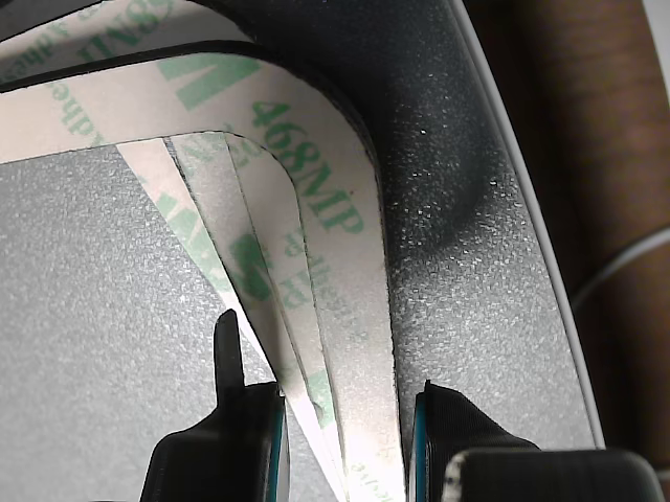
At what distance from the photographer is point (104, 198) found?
135 millimetres

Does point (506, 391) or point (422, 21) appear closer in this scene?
point (422, 21)

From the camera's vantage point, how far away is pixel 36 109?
0.291 ft

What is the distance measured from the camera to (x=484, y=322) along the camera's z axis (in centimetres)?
14.7

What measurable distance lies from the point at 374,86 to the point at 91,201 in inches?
2.37

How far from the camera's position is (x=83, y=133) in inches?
3.57

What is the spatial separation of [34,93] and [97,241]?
0.06 meters

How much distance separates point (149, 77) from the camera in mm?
86

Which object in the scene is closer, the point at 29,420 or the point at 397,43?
the point at 397,43

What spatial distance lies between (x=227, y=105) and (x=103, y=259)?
6.8 centimetres

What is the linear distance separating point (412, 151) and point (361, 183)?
3.5 centimetres

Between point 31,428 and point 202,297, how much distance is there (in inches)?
2.93

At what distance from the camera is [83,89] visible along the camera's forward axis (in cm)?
8.7

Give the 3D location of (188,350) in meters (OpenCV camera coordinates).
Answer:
(-0.035, 0.018, 0.155)

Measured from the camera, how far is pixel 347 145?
0.09m

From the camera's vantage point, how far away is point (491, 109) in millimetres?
121

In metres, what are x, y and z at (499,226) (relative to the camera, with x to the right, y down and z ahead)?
(0.029, -0.008, 0.134)

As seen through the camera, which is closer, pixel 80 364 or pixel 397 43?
pixel 397 43

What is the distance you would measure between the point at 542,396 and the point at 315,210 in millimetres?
87

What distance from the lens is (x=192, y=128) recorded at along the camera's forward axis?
0.09 m

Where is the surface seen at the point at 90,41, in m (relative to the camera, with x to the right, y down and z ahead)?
(-0.036, -0.032, 0.091)
